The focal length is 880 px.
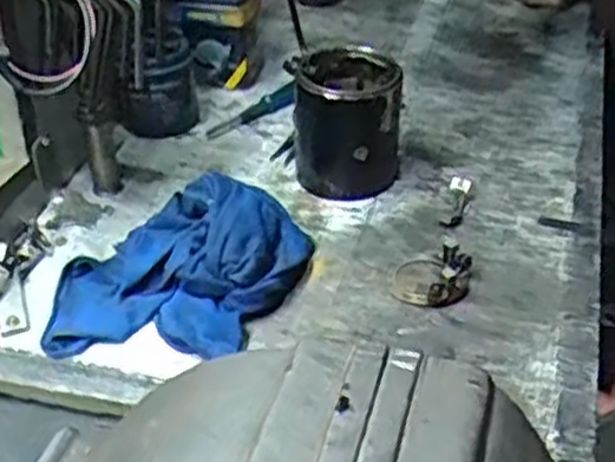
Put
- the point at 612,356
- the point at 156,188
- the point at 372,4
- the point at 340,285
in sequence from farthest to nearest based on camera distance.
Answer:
the point at 612,356
the point at 372,4
the point at 156,188
the point at 340,285

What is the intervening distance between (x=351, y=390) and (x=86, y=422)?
424 mm

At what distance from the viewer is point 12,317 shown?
2.682 ft

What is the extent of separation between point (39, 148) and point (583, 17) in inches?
33.22

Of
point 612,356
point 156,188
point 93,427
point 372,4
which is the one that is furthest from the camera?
point 612,356

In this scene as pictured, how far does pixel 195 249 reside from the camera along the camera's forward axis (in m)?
0.813

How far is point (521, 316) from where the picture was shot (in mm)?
814

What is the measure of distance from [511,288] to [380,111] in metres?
0.222

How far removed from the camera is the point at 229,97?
3.874 ft

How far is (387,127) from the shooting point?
3.046 feet

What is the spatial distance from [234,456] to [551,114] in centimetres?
85.1

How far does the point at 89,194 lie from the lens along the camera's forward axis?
0.996 metres

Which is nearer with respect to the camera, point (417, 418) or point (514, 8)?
point (417, 418)

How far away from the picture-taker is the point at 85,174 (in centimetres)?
100.6

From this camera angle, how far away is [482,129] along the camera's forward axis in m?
1.094

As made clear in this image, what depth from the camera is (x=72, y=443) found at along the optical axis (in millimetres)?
495

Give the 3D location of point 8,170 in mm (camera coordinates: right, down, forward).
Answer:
(-306, -62, 908)

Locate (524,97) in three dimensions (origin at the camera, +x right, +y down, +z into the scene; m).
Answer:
(0.278, -0.171, 1.133)

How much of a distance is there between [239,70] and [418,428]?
85.6 cm

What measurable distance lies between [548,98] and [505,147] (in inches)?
5.06

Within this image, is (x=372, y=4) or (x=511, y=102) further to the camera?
(x=372, y=4)

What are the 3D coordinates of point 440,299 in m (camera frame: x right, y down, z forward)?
(0.125, 0.064, 0.824)

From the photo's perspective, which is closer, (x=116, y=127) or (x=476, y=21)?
(x=116, y=127)
